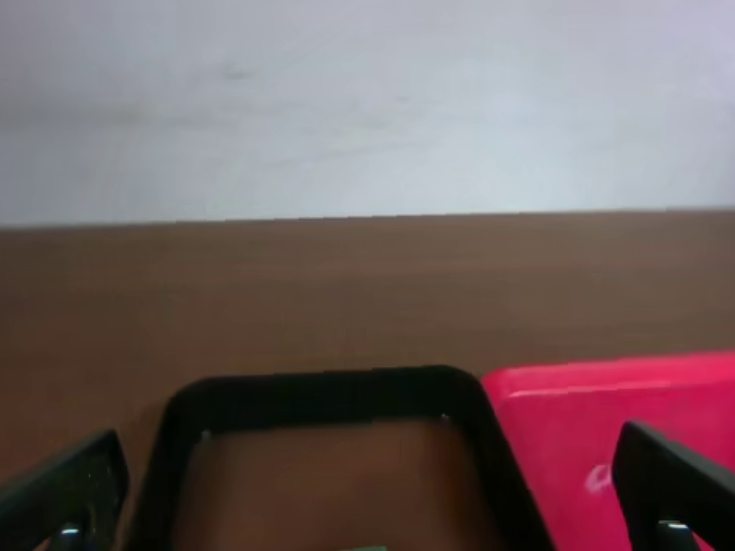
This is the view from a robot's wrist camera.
the small tray @ <326, 401> range from camera - 31.8 cm.
the spot at pixel <552, 123> depth beyond the spot at pixel <464, 381> - 29.4 cm.
more distant: the spot at pixel <288, 277> or the red tray @ <679, 406> - The spot at pixel <288, 277>.
